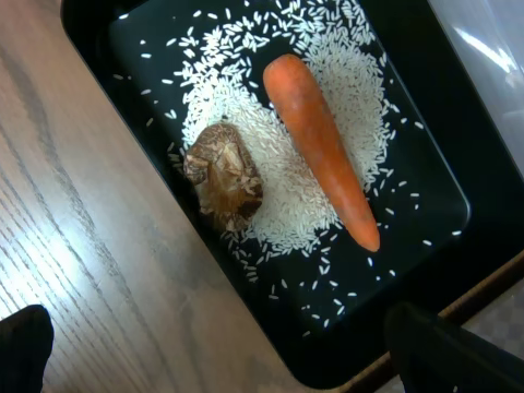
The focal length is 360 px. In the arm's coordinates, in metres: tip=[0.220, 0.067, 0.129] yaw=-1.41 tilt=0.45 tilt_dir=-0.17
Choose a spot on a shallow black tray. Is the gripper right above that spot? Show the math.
Shallow black tray: at (475, 185)
Spot straight below the gripper: (185, 240)
Error right in the image ≈ 0.201 m
Error up in the image ≈ 0.038 m
Image right, in the arm's axes = (cos(yaw), sin(yaw)) = (cos(-1.41), sin(-1.41)) = (0.160, -0.987)
Image up, in the arm's axes = (-sin(yaw), cos(yaw)) = (0.987, 0.160)
Move = error right * image right + error up * image up = 0.201 * (0.160, -0.987) + 0.038 * (0.987, 0.160) = (0.070, -0.192) m
New position = tip + move = (0.220, 0.067) + (0.070, -0.192) = (0.290, -0.125) m
Length of the move = sqrt(0.070^2 + (-0.192)^2) = 0.204 m
Lined up (within 0.02 m)? 0.204 >= 0.02, so no
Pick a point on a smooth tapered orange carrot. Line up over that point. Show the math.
Smooth tapered orange carrot: at (294, 91)
Spot straight below the gripper: (185, 240)
Error right in the image ≈ 0.062 m
Error up in the image ≈ 0.092 m
Image right, in the arm's axes = (cos(yaw), sin(yaw)) = (cos(-1.41), sin(-1.41)) = (0.160, -0.987)
Image up, in the arm's axes = (-sin(yaw), cos(yaw)) = (0.987, 0.160)
Move = error right * image right + error up * image up = 0.062 * (0.160, -0.987) + 0.092 * (0.987, 0.160) = (0.101, -0.046) m
New position = tip + move = (0.220, 0.067) + (0.101, -0.046) = (0.321, 0.021) m
Length of the move = sqrt(0.101^2 + (-0.046)^2) = 0.111 m
Already lined up (within 0.02 m)? 0.111 >= 0.02, so no
